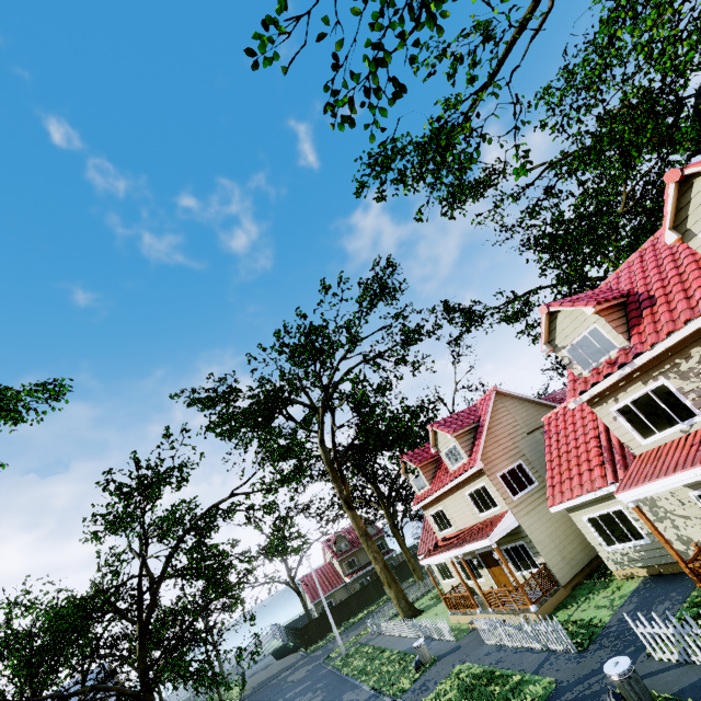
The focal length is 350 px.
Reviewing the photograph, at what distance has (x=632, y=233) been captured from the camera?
24.1m

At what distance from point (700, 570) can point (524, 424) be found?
1131cm

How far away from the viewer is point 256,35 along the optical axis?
182 inches

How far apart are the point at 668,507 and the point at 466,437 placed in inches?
344

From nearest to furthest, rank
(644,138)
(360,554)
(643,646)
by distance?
(643,646), (644,138), (360,554)

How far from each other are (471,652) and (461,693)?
10.9ft

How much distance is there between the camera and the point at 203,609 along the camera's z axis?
15.7 meters

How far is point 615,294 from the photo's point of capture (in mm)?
12242

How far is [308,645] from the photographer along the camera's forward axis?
40.5 metres

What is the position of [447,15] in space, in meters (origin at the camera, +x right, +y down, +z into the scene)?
(1.42, -4.90, 5.13)

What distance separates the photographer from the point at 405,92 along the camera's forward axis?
542 cm

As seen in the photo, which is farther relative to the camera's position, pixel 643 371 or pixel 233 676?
pixel 233 676

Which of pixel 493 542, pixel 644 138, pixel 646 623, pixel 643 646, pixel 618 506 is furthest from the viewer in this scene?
pixel 644 138

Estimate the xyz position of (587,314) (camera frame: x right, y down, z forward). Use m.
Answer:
(7.99, -1.20, 11.80)

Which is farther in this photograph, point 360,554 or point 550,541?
point 360,554

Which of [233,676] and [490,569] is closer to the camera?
[490,569]

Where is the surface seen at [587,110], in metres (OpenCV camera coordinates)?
(12.36, -12.53, 18.27)

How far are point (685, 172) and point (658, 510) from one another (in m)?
10.9

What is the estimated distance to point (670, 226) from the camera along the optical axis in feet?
30.6

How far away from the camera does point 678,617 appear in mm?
10133

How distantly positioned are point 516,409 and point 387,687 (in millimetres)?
15889

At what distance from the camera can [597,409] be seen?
1229 centimetres

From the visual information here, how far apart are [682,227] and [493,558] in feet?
57.8
